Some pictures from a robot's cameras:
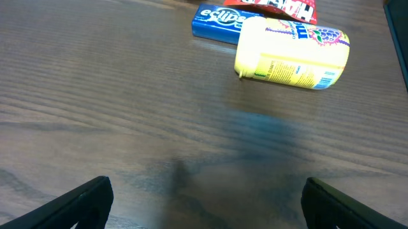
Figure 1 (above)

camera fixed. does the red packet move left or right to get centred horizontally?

left

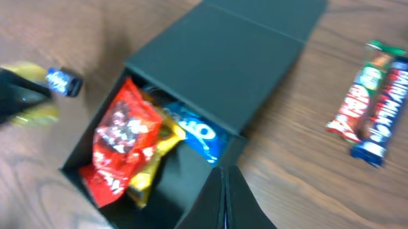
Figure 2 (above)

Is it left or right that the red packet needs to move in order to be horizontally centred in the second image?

right

